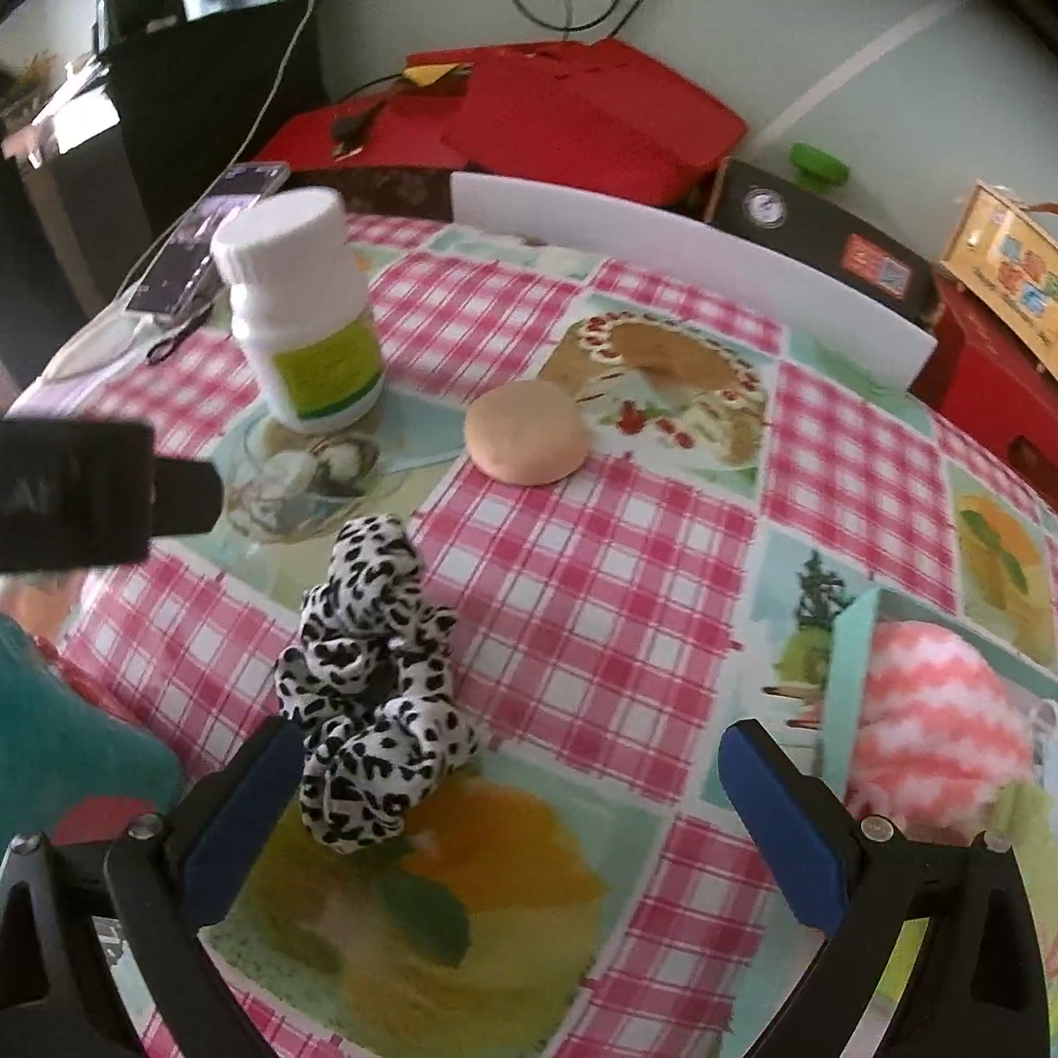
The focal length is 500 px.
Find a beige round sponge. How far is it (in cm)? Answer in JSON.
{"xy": [526, 435], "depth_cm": 18.5}
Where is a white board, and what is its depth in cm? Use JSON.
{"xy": [693, 268], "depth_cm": 29.1}
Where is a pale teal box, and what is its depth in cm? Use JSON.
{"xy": [848, 692], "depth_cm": 12.7}
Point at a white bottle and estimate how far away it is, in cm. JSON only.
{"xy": [303, 317], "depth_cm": 14.9}
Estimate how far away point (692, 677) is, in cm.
15.5
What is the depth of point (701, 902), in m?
0.12
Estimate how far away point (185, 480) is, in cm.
9.2
